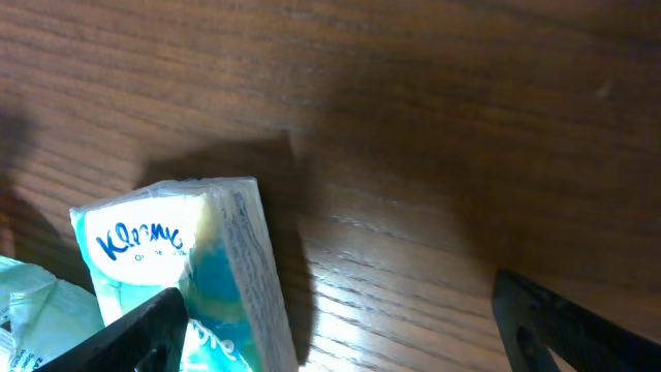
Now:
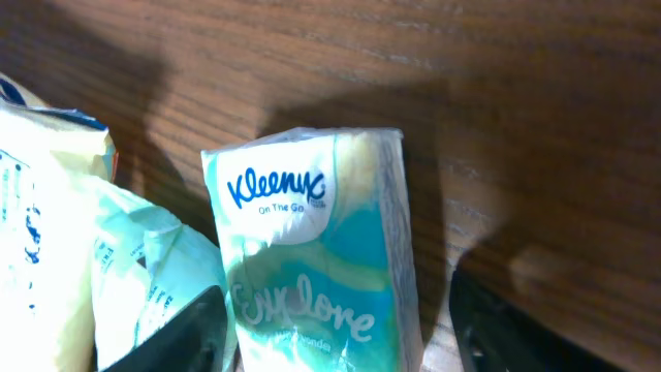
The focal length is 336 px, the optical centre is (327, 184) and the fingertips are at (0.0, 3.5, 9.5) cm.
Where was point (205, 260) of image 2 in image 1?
[83, 313]
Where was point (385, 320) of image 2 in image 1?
[244, 344]
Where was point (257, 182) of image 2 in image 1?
[129, 234]
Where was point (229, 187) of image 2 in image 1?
[100, 242]
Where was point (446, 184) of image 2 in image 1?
[300, 224]
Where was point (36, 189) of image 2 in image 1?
out of view
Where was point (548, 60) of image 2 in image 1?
[355, 123]
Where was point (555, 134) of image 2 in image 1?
[368, 180]
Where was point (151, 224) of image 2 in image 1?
[21, 284]
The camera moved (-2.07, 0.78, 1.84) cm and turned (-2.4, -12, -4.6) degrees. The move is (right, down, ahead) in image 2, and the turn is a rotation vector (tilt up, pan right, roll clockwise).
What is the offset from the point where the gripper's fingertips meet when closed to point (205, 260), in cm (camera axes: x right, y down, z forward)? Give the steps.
Same point in image 1: (83, 313)
Lens distortion: small
With the camera's turn undone = (83, 313) rotated by (2.4, 12, 4.6) degrees = (172, 269)
Shift in x = 172 - 205 = -33 px
Pixels from centre = 172 - 327 = -155 px
Depth = (focal length × move right - pixels from centre × move ahead) / shift = (336 × (-2.07) - (-155) × 1.84) / (-33) = (-695.52 - (-285.2)) / (-33) = -410.32 / (-33) = 12.4 cm
Right of the camera = (x - centre x) × depth / focal length = (205 - 327) × 12.4 / 336 = -4.5 cm
Down from the camera = (y - centre y) × depth / focal length = (260 - 184) × 12.4 / 336 = 2.8 cm
Offset = (right, down, depth) - fingertips = (-4.5, 2.8, 12.4) - (0.0, 3.5, 9.5) = (-4.5, -0.7, 2.9) cm
Between the fingers? no
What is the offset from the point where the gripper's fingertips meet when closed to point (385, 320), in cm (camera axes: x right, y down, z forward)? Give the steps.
Same point in image 1: (244, 344)
Lens distortion: small
With the camera's turn undone = (244, 344) rotated by (2.4, 12, 4.6) degrees = (305, 318)
Shift in x = 305 - 385 = -80 px
Pixels from centre = 305 - 327 = -22 px
Depth = (focal length × move right - pixels from centre × move ahead) / shift = (336 × (-2.07) - (-22) × 1.84) / (-80) = (-695.52 - (-40.48)) / (-80) = -655.04 / (-80) = 8.2 cm
Right of the camera = (x - centre x) × depth / focal length = (385 - 327) × 8.2 / 336 = 1.4 cm
Down from the camera = (y - centre y) × depth / focal length = (320 - 184) × 8.2 / 336 = 3.3 cm
Offset = (right, down, depth) - fingertips = (1.4, 3.3, 8.2) - (0.0, 3.5, 9.5) = (1.4, -0.2, -1.3) cm
Between the fingers? yes
